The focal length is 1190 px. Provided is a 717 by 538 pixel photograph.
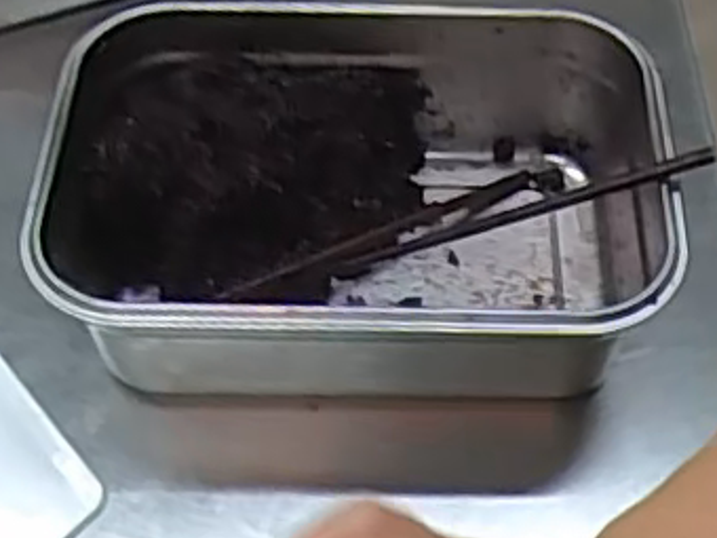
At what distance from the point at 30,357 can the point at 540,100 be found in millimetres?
290

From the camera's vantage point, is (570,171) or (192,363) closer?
(192,363)

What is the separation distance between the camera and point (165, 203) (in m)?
0.576

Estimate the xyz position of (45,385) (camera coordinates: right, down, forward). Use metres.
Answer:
(-0.149, 0.056, 0.575)

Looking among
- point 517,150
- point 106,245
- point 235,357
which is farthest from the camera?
point 517,150

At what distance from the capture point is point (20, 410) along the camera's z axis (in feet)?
1.858

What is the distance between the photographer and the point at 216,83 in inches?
23.97

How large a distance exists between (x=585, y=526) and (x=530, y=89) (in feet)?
0.749

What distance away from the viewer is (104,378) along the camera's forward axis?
1.892ft

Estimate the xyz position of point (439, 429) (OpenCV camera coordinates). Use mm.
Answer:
(40, 78, 574)

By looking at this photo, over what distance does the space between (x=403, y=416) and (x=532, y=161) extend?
6.57 inches

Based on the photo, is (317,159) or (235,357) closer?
(235,357)

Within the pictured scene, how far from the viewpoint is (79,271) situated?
1.968ft

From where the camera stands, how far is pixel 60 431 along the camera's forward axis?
1.836 feet

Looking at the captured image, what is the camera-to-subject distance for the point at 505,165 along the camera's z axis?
2.154 ft

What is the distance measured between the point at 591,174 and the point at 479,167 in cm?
6.2

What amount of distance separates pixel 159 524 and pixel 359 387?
0.357ft

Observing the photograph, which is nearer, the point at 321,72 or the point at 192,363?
the point at 192,363

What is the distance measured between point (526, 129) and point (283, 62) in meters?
0.134

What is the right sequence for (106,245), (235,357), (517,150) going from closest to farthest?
1. (235,357)
2. (106,245)
3. (517,150)

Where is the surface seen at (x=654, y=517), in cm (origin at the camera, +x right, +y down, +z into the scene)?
(8.5, 7.1, 33.2)

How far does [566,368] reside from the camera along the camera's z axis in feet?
1.768

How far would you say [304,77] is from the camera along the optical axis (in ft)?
2.023
